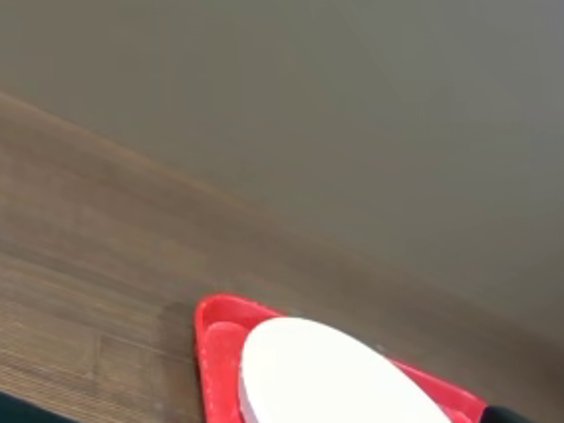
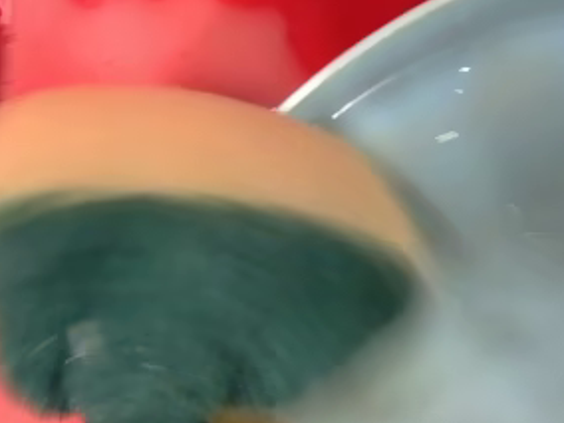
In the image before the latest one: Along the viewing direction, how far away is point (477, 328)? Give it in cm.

76.2

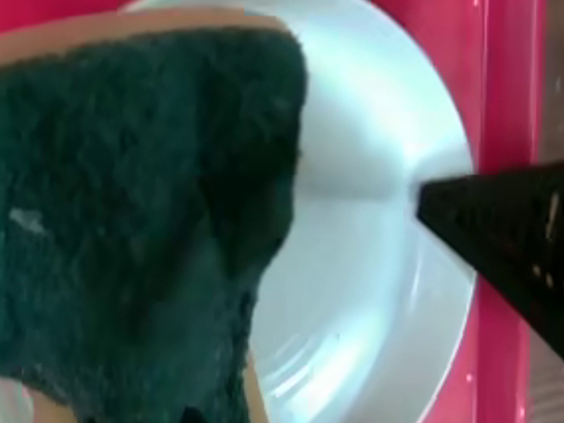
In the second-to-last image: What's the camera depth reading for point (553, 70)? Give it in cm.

12.4

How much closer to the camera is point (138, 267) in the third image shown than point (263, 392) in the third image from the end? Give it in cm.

30.7

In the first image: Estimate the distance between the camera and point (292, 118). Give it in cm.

63.0

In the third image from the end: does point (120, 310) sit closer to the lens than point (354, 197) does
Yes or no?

yes

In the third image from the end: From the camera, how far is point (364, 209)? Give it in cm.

70.3

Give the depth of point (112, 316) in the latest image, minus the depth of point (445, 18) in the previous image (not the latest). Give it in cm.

-3.6

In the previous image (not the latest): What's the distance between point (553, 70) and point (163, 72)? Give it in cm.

6.8

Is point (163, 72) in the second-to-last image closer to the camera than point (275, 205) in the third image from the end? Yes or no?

yes

